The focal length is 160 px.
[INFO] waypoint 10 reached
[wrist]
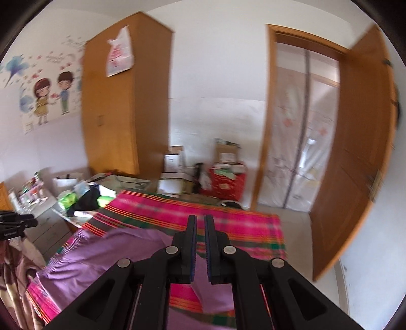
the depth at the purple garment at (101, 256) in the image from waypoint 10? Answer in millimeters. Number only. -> 373
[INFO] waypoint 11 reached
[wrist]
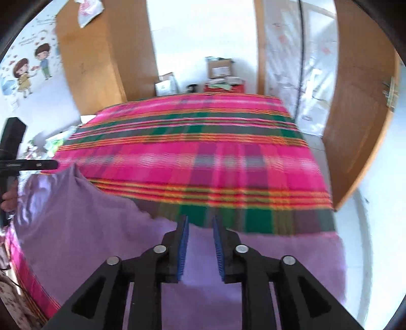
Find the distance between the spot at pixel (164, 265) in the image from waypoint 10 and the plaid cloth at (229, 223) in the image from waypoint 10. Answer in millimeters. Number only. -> 543
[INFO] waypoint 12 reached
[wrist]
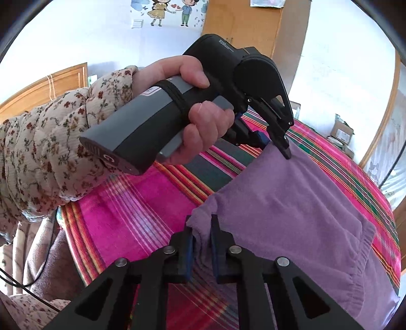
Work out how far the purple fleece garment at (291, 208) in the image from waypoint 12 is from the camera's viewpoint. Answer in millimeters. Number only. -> 141
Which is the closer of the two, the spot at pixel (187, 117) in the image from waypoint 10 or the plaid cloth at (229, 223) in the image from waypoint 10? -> plaid cloth at (229, 223) in the image from waypoint 10
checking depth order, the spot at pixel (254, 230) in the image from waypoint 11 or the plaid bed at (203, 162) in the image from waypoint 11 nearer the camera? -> spot at pixel (254, 230) in the image from waypoint 11
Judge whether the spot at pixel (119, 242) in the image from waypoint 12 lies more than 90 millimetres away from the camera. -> Yes.
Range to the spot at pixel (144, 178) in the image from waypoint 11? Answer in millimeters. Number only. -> 237
